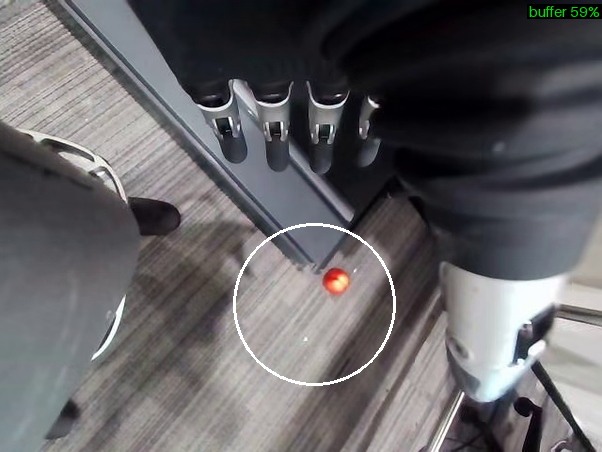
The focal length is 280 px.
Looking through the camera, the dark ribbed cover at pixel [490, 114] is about 5 cm away.
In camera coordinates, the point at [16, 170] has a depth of 12 cm.
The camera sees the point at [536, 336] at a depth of 9 cm.
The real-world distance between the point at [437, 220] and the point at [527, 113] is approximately 3 cm.
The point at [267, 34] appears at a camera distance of 7 cm.
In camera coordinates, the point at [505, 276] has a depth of 7 cm.
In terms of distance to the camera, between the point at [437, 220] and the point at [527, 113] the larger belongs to the point at [437, 220].
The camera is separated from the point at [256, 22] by 6 cm.
